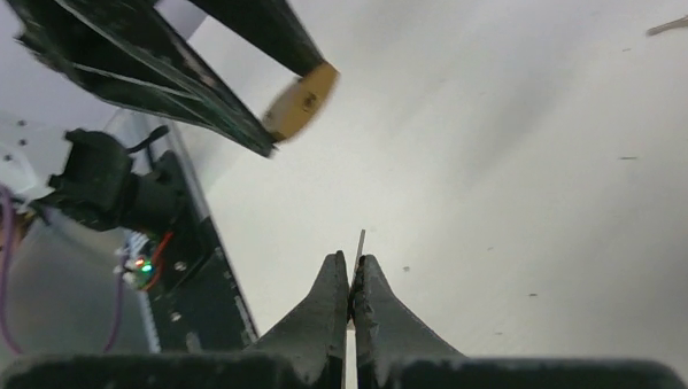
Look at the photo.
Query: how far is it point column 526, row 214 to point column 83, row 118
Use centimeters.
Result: 72.9 cm
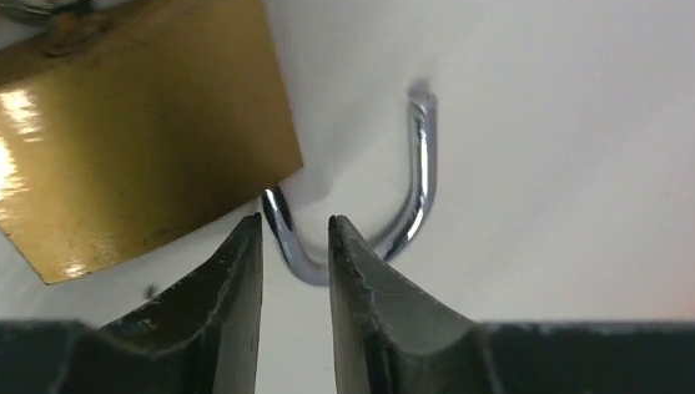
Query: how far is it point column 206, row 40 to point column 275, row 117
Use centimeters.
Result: 2.5 cm
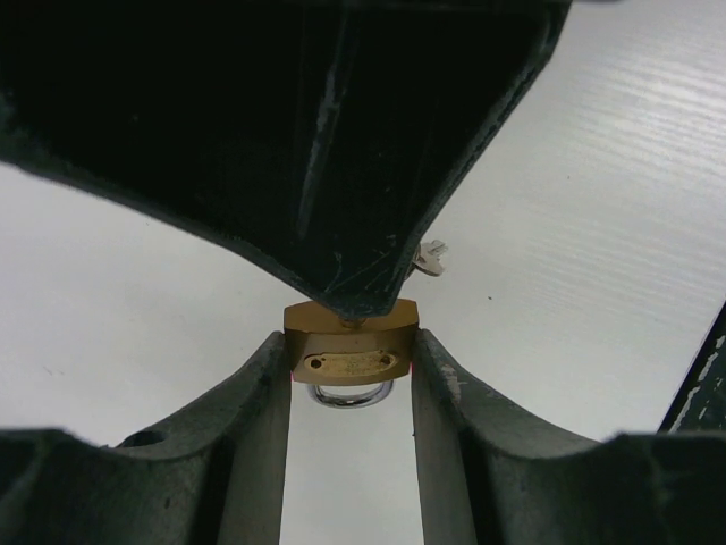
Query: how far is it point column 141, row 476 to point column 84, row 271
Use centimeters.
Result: 42.6 cm
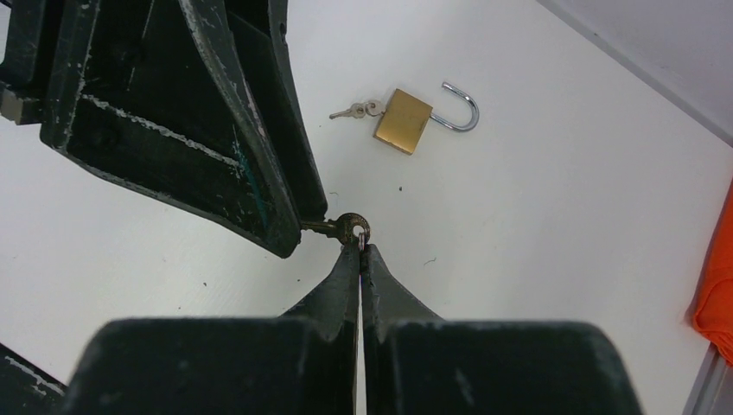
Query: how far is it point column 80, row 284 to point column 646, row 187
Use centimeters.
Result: 68.6 cm
